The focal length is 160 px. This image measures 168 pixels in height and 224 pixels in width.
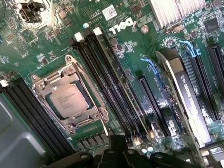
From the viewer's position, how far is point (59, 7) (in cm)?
17.7

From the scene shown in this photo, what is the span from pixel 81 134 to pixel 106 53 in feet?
0.43

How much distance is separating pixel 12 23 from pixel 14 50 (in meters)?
0.03

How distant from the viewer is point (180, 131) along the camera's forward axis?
212 mm

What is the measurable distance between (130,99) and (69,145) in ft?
0.41

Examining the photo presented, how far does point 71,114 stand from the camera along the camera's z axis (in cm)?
21.7

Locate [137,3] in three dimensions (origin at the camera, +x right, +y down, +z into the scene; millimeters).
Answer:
(27, -83, 171)

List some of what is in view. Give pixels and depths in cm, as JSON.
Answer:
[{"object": "heatsink", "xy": [175, 6], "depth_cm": 16.0}]

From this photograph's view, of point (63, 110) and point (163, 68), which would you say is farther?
point (63, 110)

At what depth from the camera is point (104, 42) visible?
17.5cm

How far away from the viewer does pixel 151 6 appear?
167mm

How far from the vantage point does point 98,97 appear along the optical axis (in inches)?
8.25

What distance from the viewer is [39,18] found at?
182 millimetres

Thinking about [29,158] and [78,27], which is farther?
[29,158]

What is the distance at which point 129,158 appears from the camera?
3.76 inches

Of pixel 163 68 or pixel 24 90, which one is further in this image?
pixel 24 90

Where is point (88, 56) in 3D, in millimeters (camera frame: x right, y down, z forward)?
(-28, -32, 191)

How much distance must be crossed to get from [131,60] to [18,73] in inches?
5.85
